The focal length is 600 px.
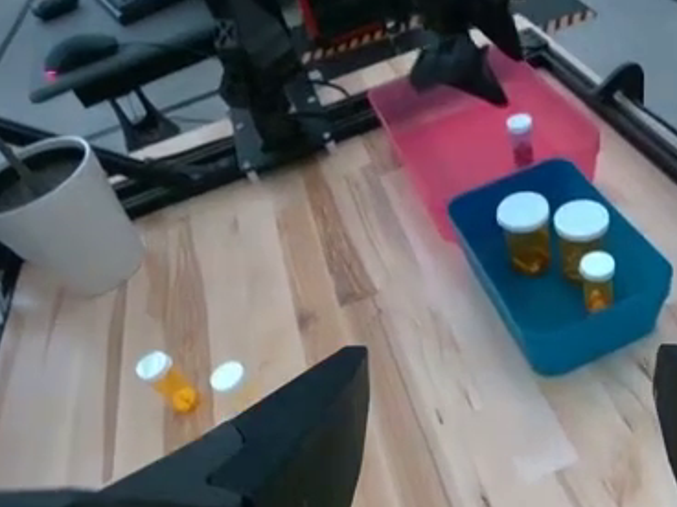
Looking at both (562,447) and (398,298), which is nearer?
(562,447)

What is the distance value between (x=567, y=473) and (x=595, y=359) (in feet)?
0.328

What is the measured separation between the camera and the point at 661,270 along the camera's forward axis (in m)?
0.422

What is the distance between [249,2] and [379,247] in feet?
1.033

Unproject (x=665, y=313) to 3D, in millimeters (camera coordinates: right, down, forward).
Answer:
(275, 51, 461)

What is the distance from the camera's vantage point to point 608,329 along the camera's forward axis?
1.414 feet

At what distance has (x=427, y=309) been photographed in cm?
55.4

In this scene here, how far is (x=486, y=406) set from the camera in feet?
1.507

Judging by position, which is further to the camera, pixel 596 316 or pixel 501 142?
pixel 501 142

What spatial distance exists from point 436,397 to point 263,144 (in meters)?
0.477

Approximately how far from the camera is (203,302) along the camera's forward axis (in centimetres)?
66.9

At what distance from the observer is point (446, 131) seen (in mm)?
761

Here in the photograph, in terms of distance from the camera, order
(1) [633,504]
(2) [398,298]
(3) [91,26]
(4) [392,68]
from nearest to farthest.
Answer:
(1) [633,504] < (2) [398,298] < (4) [392,68] < (3) [91,26]

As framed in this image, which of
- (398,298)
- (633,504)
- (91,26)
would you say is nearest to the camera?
(633,504)

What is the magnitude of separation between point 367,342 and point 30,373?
366 millimetres

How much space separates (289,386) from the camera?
0.091m

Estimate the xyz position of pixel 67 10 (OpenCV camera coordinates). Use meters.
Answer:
(-0.659, -0.604, 1.608)

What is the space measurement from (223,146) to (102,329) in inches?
12.70

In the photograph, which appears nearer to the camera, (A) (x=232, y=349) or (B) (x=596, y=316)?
(B) (x=596, y=316)

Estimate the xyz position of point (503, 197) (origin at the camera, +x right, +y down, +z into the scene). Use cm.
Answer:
(16.5, -5.6, 57.7)

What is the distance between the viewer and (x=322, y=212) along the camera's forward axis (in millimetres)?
720

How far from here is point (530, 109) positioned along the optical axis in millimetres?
709

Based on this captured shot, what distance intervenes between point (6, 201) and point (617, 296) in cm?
66.8
